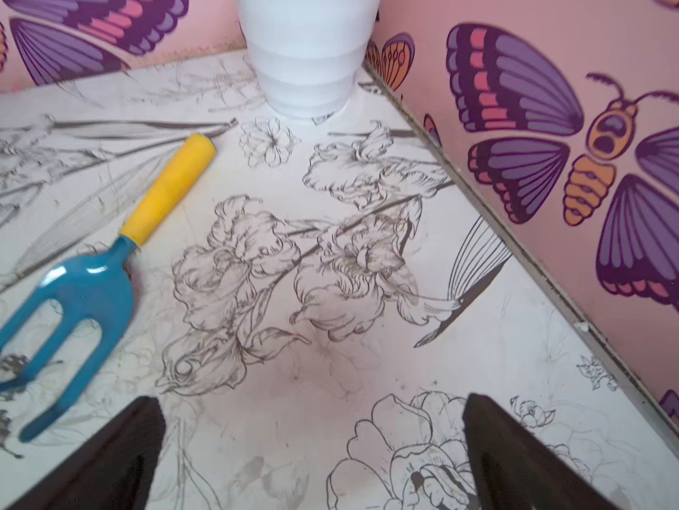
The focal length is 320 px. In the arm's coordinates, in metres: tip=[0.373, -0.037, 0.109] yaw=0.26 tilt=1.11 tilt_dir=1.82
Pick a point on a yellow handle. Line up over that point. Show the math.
Yellow handle: pixel (186, 166)
Spot straight below the gripper: (307, 451)
Offset right in the image ~ -0.101 m
Offset up in the image ~ 0.176 m
Image right, in the arm's axes = (cos(yaw), sin(yaw)) = (cos(0.26), sin(0.26)) = (0.966, 0.257)
Image up, in the arm's axes = (-sin(yaw), cos(yaw)) = (-0.257, 0.966)
Move = offset right * image right + offset up * image up = -0.101 * (0.966, 0.257) + 0.176 * (-0.257, 0.966) = (-0.143, 0.144) m
Goal = tip + move = (0.373, -0.037) + (-0.143, 0.144) = (0.230, 0.107) m
Distance to move = sqrt((-0.143)**2 + 0.144**2) = 0.203 m
Already lined up (within 0.02 m)? 0.203 >= 0.02, so no
